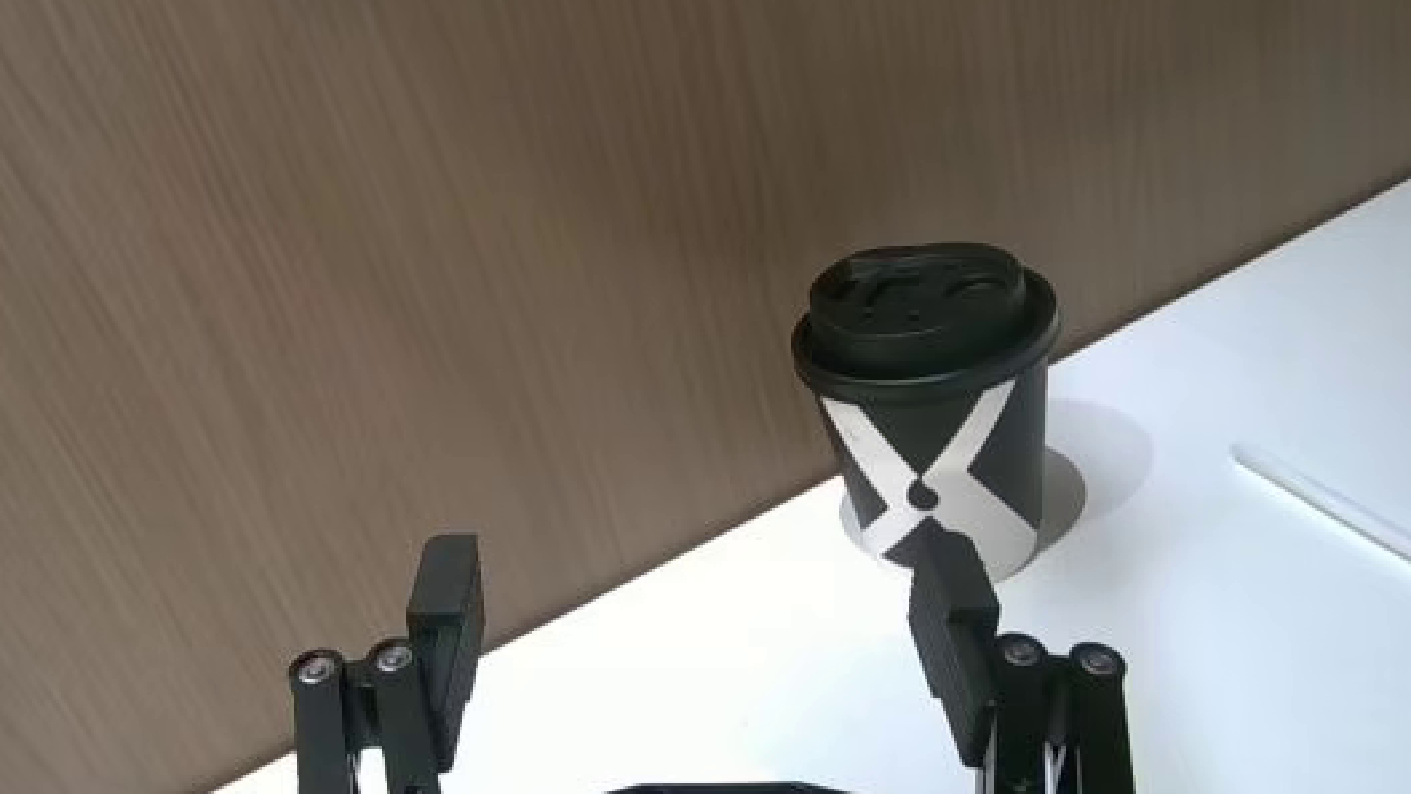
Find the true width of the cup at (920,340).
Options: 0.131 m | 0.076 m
0.076 m
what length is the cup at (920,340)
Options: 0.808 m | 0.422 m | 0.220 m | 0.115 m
0.115 m
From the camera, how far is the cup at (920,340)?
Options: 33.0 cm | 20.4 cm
33.0 cm
